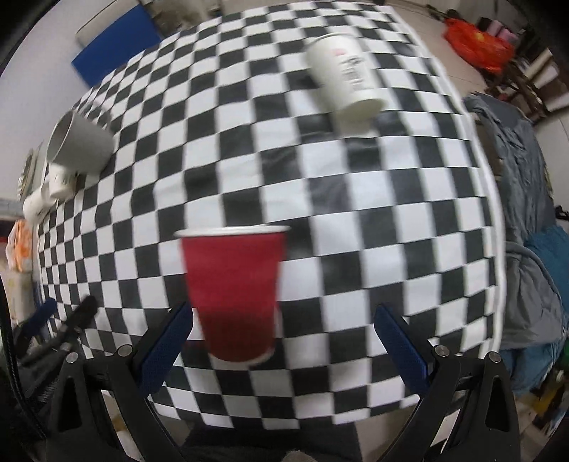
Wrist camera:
Depth to the white printed paper cup seen at column 345, row 78, please. Report lengths in centimeters. A rough figure will do. Leave out the unit. 16
Depth to point column 208, row 152, please. Report lengths in centimeters. A rough figure will do. Leave out the unit. 23
Depth to point column 117, row 334, please. Report lengths in centimeters. A rough figure will do. Leave out the unit. 24
Depth to point column 173, row 165, please. Report lengths in centimeters. A rough figure will do. Leave out the unit. 24
Depth to point column 363, row 136, please. Report lengths in centimeters. A rough figure will do. Leave out the unit. 21
Depth to point column 316, row 356, please. Report lengths in centimeters. A rough figure will do. Leave out the unit. 21
